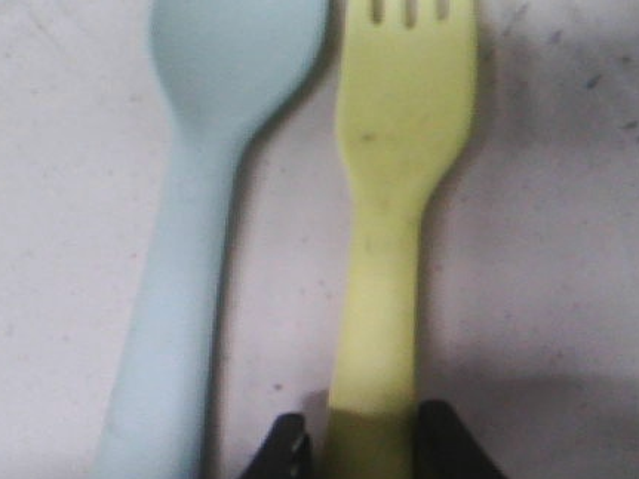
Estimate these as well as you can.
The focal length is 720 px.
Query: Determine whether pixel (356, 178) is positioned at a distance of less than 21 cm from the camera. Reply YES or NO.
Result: YES
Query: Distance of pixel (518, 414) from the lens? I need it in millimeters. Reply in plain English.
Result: Pixel (518, 414) has a depth from the camera of 121 mm.
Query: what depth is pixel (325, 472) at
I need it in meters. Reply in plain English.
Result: The distance between the lens and pixel (325, 472) is 0.110 m.
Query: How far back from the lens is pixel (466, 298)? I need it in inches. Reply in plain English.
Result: The z-distance from the camera to pixel (466, 298) is 4.9 in.
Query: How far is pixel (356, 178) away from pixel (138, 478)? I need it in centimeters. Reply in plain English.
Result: The 3D distance between pixel (356, 178) and pixel (138, 478) comes to 6.2 cm.
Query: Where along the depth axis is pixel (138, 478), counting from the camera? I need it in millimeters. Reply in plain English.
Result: The distance between the lens and pixel (138, 478) is 121 mm.
